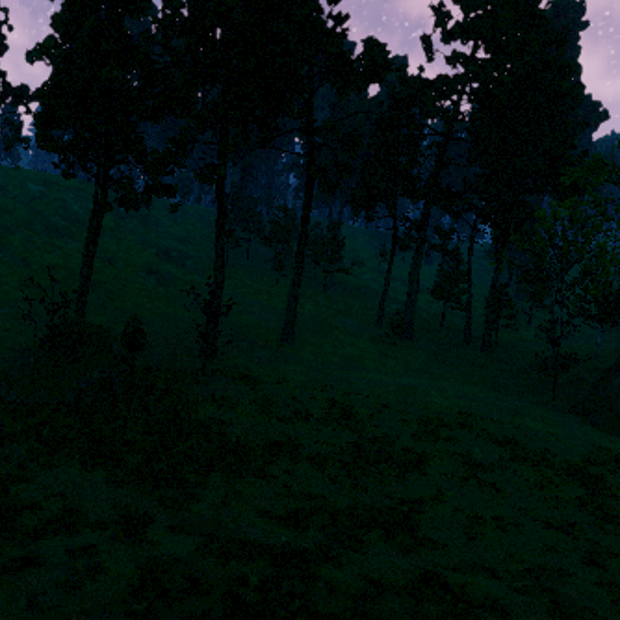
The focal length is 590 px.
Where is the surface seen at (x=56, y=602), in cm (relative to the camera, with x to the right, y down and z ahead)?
(-548, 632, 1230)

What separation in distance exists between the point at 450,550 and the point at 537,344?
5374 centimetres

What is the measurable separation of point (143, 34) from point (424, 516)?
3386cm

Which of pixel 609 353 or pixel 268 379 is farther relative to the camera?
pixel 609 353

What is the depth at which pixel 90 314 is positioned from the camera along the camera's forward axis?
157 ft

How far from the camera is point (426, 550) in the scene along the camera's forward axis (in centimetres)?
2021

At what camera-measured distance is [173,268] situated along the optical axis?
230 feet

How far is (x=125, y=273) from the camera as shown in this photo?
210 ft

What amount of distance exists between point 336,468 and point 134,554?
12.7m

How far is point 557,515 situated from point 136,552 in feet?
58.9

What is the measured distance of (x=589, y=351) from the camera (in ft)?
215

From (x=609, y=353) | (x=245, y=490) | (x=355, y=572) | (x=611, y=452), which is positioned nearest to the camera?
(x=355, y=572)

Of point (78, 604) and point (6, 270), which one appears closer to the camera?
point (78, 604)

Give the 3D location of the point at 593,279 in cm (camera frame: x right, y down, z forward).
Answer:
(2081, -240, 4881)

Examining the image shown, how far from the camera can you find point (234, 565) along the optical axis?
14.5 metres

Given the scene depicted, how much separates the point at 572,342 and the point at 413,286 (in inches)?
955

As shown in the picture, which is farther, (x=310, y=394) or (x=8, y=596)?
(x=310, y=394)

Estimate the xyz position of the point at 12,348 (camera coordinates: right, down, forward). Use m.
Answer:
(-19.83, 2.56, 36.99)

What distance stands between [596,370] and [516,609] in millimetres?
42776

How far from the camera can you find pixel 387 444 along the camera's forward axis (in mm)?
30125

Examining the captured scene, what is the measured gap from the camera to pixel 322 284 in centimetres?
7573

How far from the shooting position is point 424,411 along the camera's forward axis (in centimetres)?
3733

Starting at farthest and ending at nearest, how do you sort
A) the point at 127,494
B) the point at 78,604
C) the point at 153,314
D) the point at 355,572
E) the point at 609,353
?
1. the point at 609,353
2. the point at 153,314
3. the point at 127,494
4. the point at 355,572
5. the point at 78,604
